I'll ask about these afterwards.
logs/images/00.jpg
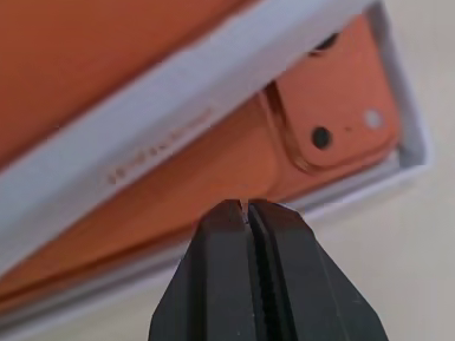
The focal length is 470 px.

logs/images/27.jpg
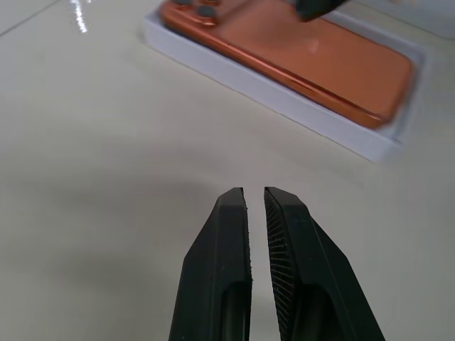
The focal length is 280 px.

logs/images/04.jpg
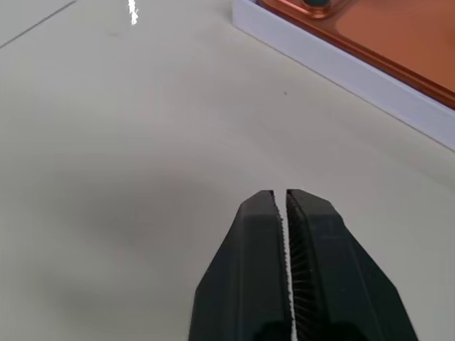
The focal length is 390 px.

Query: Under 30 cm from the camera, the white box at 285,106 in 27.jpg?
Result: yes
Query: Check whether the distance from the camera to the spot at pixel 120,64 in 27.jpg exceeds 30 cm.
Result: no
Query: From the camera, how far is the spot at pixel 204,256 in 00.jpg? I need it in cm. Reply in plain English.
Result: Approximately 7.1 cm.
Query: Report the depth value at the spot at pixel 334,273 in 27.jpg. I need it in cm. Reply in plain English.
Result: Roughly 6.1 cm.
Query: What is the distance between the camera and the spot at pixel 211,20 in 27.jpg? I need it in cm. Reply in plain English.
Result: Somewhere near 18.7 cm.
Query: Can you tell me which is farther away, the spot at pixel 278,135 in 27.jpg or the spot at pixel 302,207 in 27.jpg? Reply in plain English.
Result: It's the spot at pixel 278,135 in 27.jpg.
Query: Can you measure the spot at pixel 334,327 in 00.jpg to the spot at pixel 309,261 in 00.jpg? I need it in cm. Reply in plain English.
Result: Roughly 1.1 cm in a straight line.
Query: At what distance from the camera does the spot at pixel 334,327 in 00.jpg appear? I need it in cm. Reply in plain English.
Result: Close to 6.2 cm.
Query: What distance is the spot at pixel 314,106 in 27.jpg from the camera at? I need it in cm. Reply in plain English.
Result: About 17.6 cm.
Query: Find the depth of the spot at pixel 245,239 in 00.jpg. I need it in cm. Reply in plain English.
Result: About 7.6 cm.
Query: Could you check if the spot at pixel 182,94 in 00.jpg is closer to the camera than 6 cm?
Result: no
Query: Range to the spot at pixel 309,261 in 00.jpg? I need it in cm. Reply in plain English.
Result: About 7.1 cm from the camera.
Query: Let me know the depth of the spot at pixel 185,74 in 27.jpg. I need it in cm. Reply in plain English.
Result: It's 20.9 cm away.
